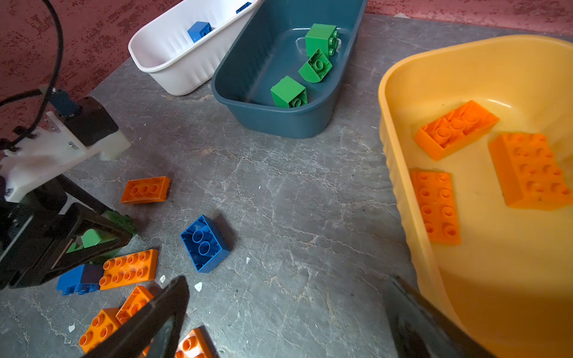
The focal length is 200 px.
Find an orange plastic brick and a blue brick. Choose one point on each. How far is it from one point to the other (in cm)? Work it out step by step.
Orange plastic brick: pixel (456, 129), depth ≈ 20.1 cm
Blue brick: pixel (203, 242), depth ≈ 21.6 cm
Gap in the image plane ≈ 28.0 cm
Depth gap = 21.6 - 20.1 = 1.5 cm
Straight-line distance = √(gap in the image plane² + depth gap²) = √(28.0² + 1.5²) = 28.0 cm
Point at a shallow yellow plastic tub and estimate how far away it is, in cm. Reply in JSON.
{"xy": [498, 282], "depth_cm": 16.2}
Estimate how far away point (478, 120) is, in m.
0.201
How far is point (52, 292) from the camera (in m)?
0.255
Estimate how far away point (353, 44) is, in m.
0.237
